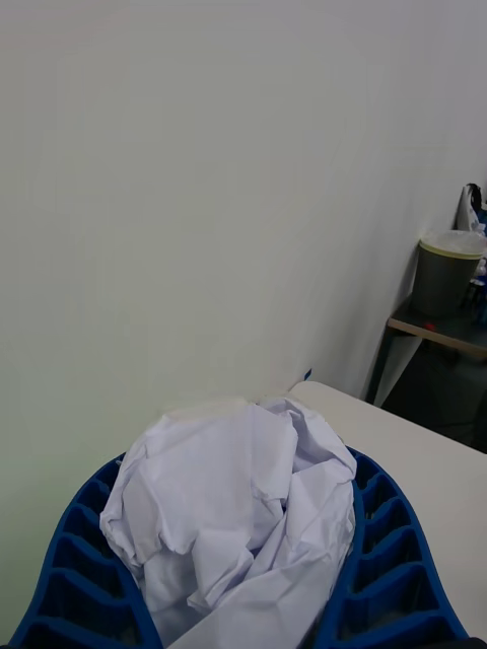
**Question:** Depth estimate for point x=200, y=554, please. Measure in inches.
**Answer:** 3.2 in

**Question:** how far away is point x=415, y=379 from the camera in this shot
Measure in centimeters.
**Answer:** 219.2 cm

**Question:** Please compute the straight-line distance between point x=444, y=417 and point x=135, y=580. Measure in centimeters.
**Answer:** 211.6 cm

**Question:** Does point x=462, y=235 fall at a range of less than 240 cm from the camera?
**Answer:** Yes

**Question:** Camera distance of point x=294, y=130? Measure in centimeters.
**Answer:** 47.0 cm

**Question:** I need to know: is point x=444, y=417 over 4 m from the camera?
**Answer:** No

